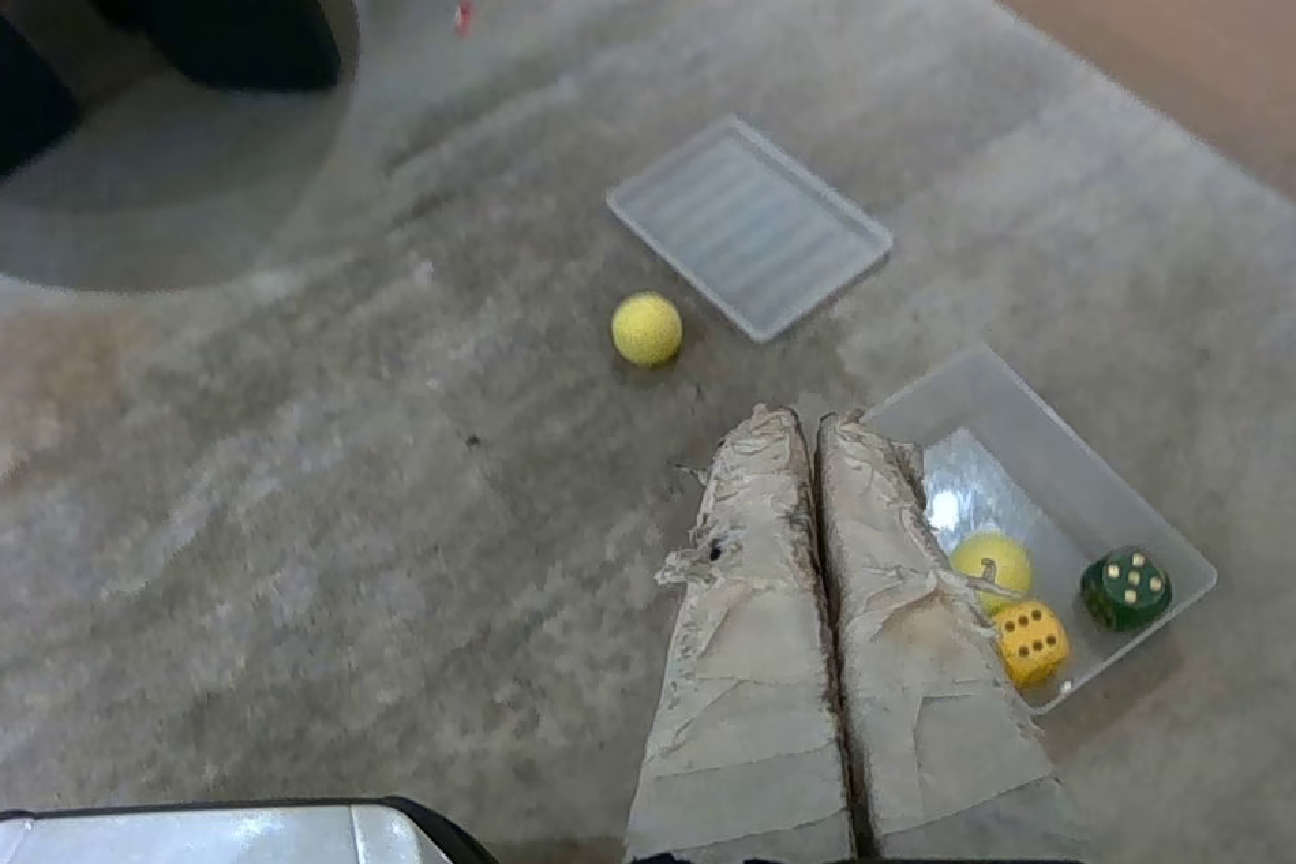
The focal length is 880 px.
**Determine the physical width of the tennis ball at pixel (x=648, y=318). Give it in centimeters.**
6.5 centimeters.

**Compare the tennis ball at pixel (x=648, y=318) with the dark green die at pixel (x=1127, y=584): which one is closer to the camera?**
The dark green die.

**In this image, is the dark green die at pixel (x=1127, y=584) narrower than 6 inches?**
Yes.

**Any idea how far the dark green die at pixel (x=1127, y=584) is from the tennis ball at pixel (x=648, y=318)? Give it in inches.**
18.3 inches.

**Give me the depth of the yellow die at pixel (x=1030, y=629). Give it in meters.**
0.639 meters.

